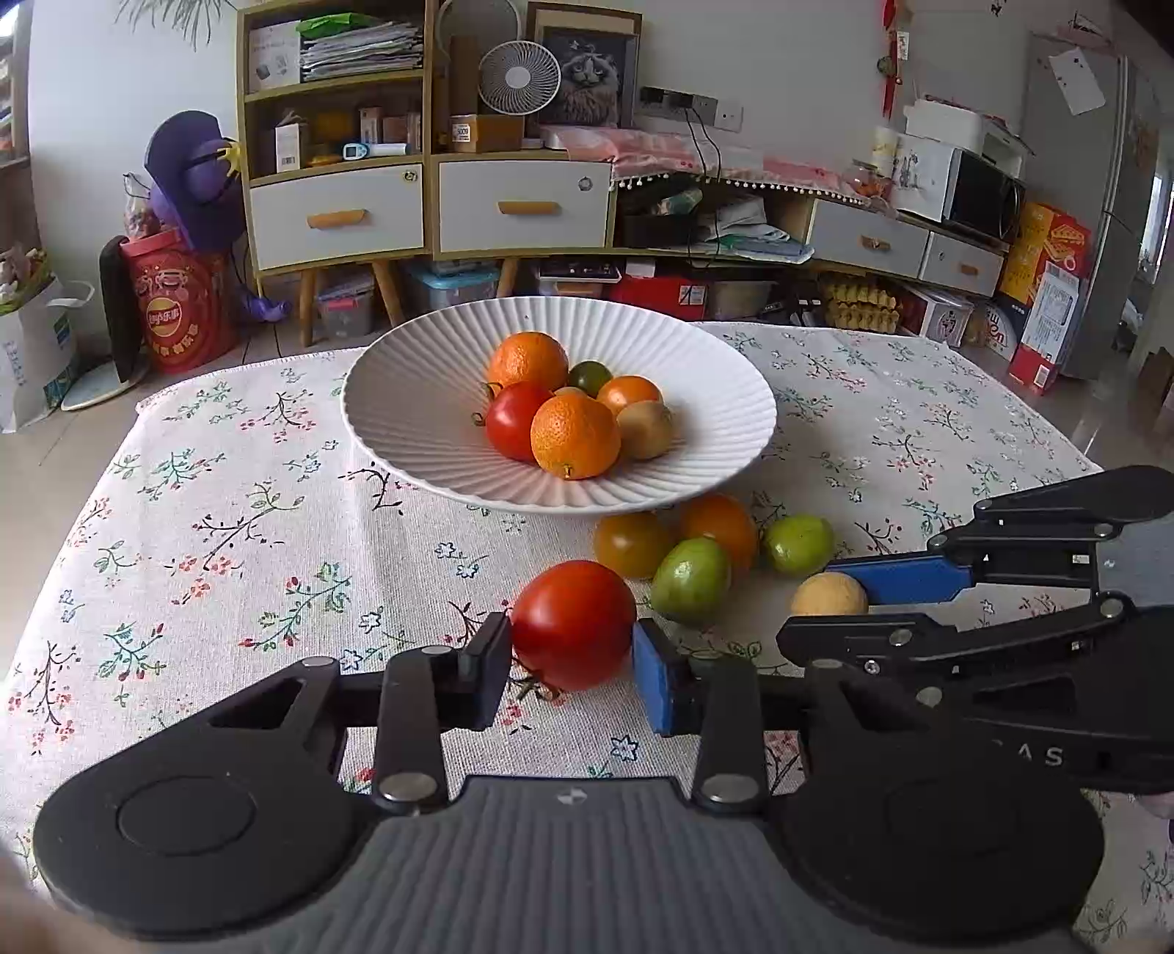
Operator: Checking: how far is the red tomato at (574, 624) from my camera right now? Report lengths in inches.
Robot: 5.5 inches
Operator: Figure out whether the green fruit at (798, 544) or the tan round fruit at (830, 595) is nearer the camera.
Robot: the tan round fruit
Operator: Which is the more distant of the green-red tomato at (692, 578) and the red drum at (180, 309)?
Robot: the red drum
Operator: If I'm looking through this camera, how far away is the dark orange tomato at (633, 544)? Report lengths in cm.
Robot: 20.0 centimetres
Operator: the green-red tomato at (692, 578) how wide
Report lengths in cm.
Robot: 2.6 centimetres
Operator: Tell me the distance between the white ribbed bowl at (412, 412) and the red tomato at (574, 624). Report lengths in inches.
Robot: 5.9 inches
